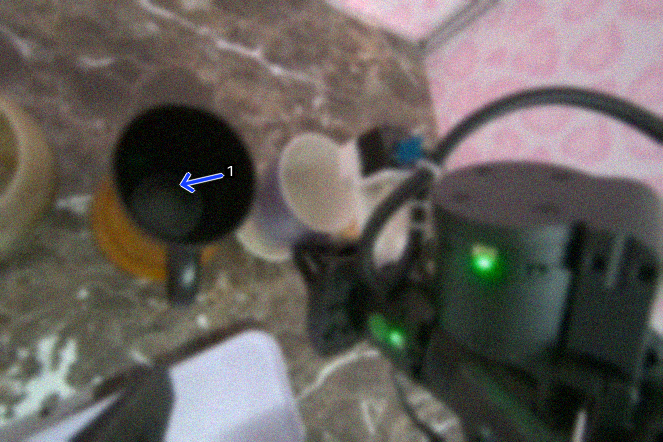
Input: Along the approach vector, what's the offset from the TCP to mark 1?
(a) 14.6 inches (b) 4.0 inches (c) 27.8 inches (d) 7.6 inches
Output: d
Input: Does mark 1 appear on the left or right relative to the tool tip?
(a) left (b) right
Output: a
